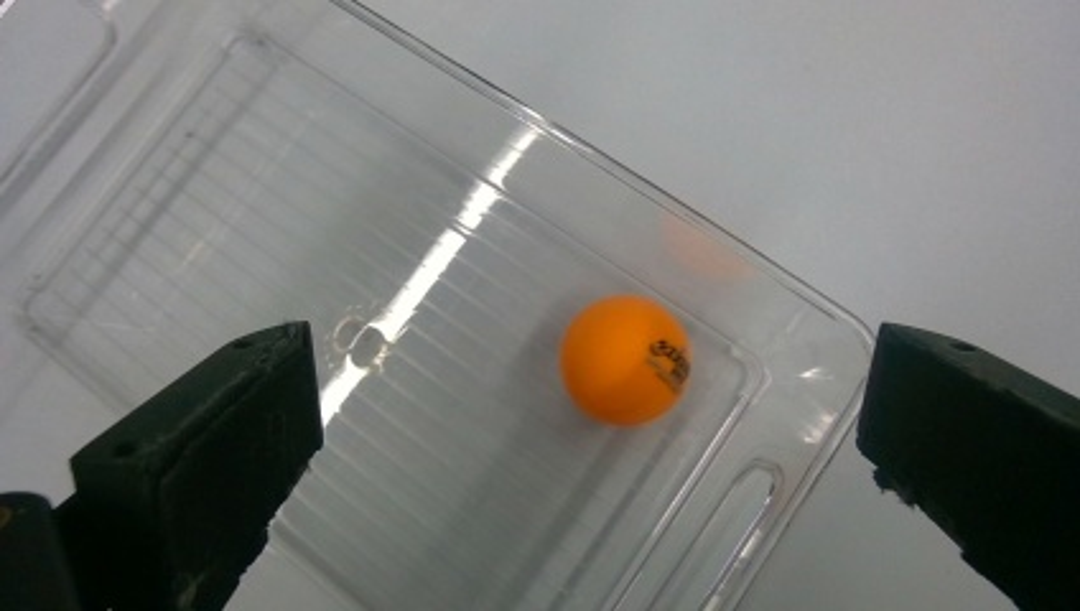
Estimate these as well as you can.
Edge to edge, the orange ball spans 1.5 inches.
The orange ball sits 6.4 inches from the camera.
